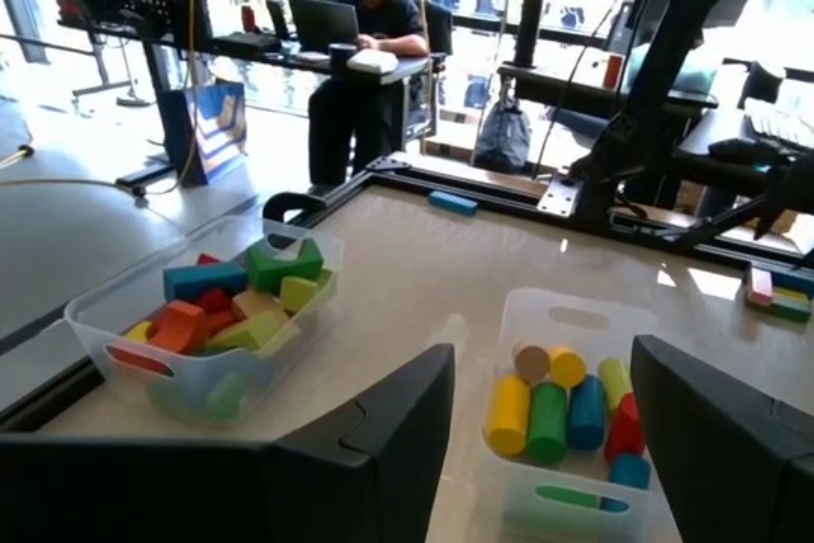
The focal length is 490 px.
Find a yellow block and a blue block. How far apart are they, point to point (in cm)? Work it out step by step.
Yellow block: pixel (508, 415), depth: about 38.0 cm
Blue block: pixel (193, 279), depth: about 41.3 cm
Gap across the image: about 28.6 cm
Depth gap = 41.3 - 38.0 = 3.3 cm
Total distance = sqrt(gap across the image^2 + depth gap^2) = sqrt(28.6^2 + 3.3^2) = 28.8 cm
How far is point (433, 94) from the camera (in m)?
2.71
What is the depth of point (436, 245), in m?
0.66
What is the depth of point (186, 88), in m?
2.53
